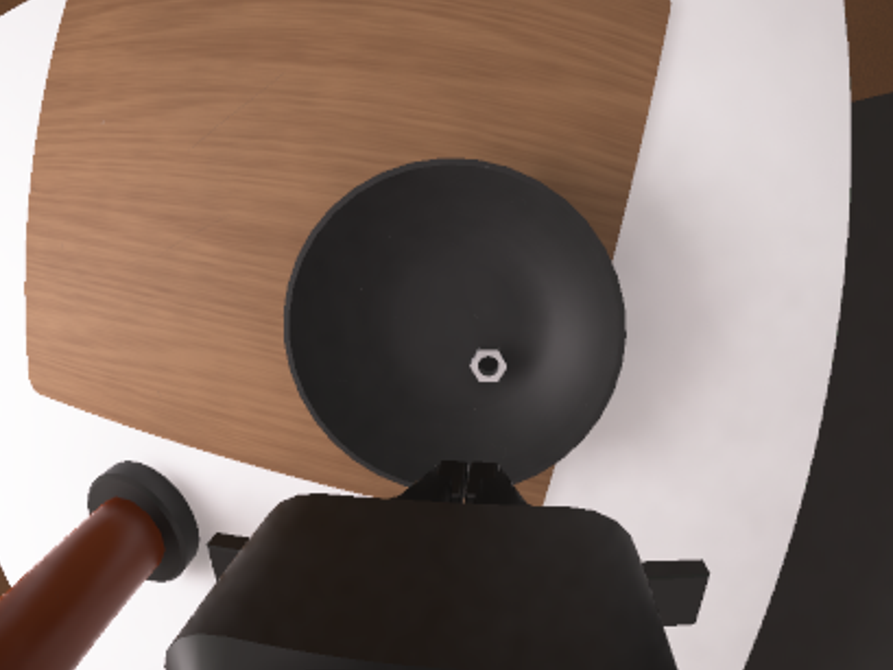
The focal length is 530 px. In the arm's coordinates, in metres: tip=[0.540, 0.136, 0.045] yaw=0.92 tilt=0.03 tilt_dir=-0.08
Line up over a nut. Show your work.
Nut: pixel (487, 374)
Going straight down, the gripper lands at: (484, 358)
Error right in the picture ~ 0.001 m
Error up in the picture ~ -0.007 m
Picture right, in the arm's axes = (cos(yaw), sin(yaw)) = (cos(0.92), sin(0.92)) = (0.606, 0.796)
Picture up, in the arm's axes = (-sin(yaw), cos(yaw)) = (-0.796, 0.606)
Move = error right * picture right + error up * picture up = 0.001 * (0.606, 0.796) + (-0.007) * (-0.796, 0.606) = (0.006, -0.003) m
Target = tip + move = (0.540, 0.136) + (0.006, -0.003) = (0.546, 0.133) m
Distance to move = sqrt(0.006**2 + (-0.003)**2) = 0.007 m
Lined up already (within 0.02 m)? 0.007 < 0.02, so yes
